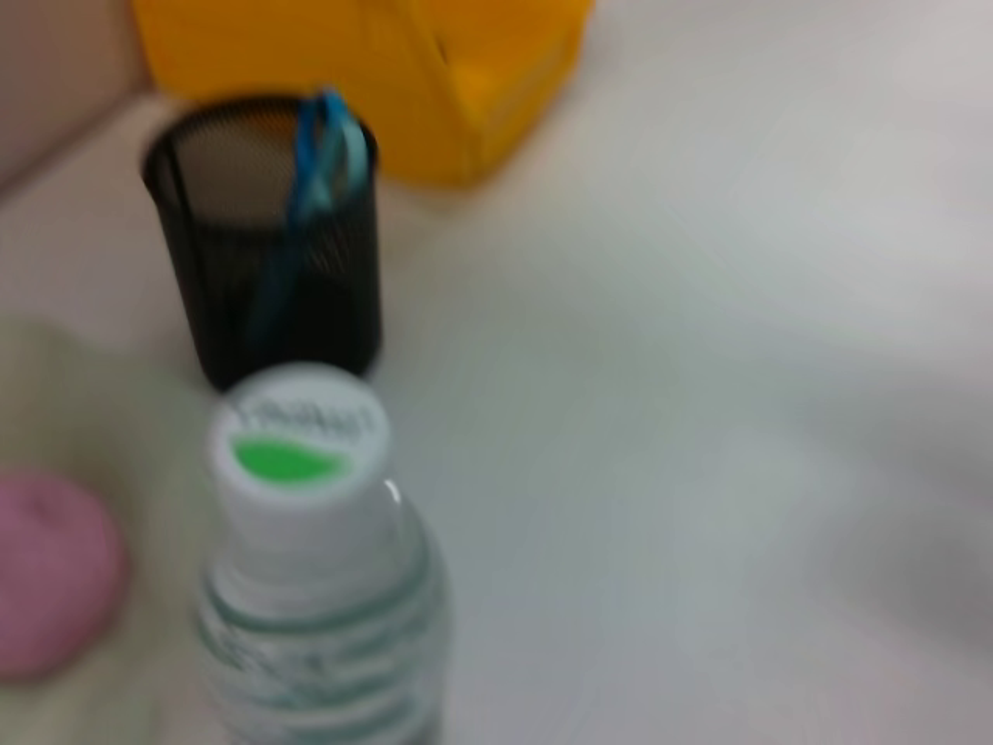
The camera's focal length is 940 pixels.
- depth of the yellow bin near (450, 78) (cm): 42
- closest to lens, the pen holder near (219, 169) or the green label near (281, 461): green label
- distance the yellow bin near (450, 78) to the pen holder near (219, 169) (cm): 11
